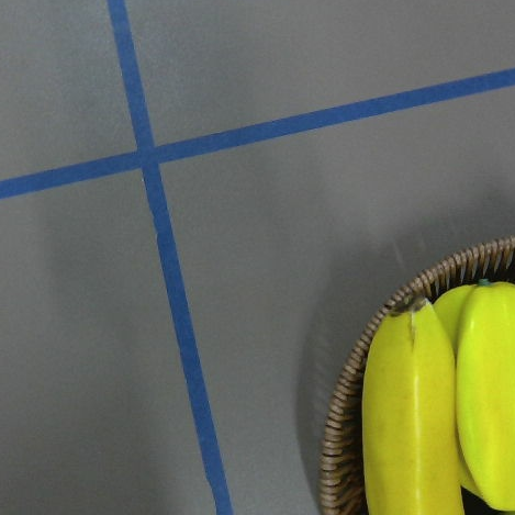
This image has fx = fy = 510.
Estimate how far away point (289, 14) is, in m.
0.303
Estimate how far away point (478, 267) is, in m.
0.257
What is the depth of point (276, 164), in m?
0.295
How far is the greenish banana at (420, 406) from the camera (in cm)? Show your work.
Physical size ≈ 4.0 cm
Edges: (362, 410), (453, 405)
Size in the image = √((453 − 362)² + (410 − 405)²) = 91 px
Depth = focal length × physical size / size in the image = 510 × 4.0 / 91 = 22.4 cm
